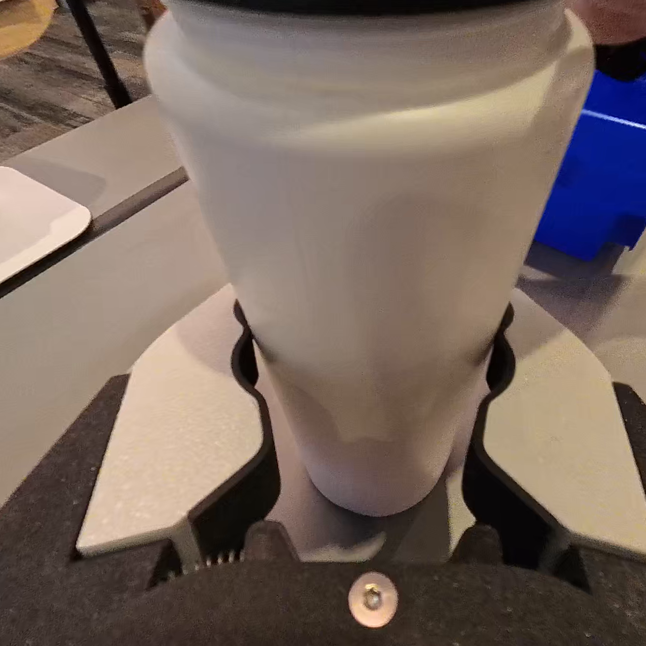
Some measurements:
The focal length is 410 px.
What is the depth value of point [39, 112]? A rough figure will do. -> 2.21 metres
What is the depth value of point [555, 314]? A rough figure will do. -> 0.24 metres
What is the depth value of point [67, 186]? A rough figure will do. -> 0.39 metres
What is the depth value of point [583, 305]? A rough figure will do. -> 0.24 metres
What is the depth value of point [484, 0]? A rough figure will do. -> 0.04 metres
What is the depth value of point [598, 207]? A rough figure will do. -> 0.23 metres
